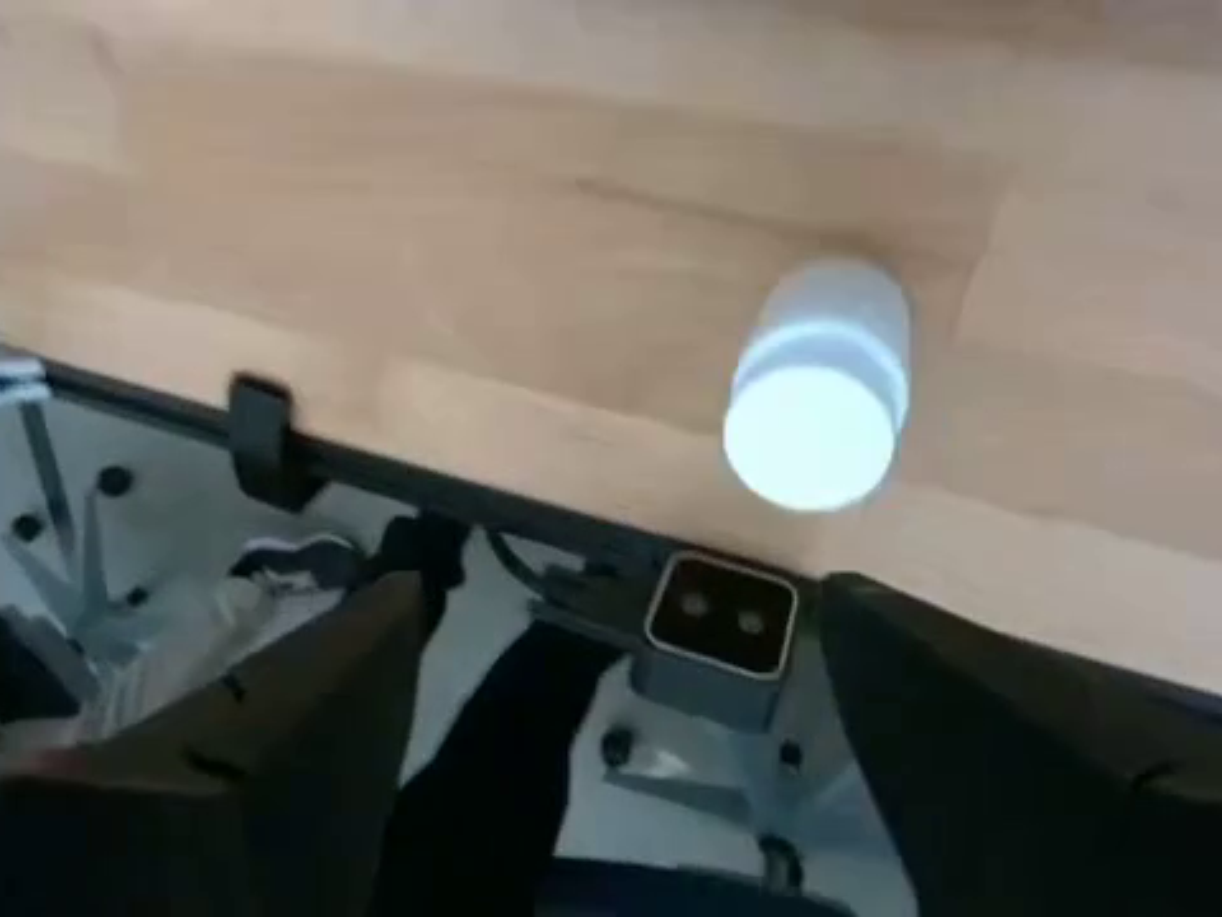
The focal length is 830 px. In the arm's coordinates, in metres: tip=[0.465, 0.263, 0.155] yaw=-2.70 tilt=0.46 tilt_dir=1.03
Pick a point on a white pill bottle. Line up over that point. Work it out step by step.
White pill bottle: at (821, 380)
Where the gripper would land: (792, 236)
Offset right in the image ≈ 0.016 m
Offset up in the image ≈ -0.005 m
Image right, in the arm's axes = (cos(yaw), sin(yaw)) = (cos(-2.70), sin(-2.70)) = (-0.904, -0.427)
Image up, in the arm's axes = (-sin(yaw), cos(yaw)) = (0.427, -0.904)
Move = offset right * image right + offset up * image up = 0.016 * (-0.904, -0.427) + (-0.005) * (0.427, -0.904) = (-0.017, -0.002) m
New position = tip + move = (0.465, 0.263) + (-0.017, -0.002) = (0.448, 0.261) m
Length of the move = sqrt((-0.017)^2 + (-0.002)^2) = 0.017 m
Lined up to begin with (within 0.02 m)? 0.017 < 0.02, so yes
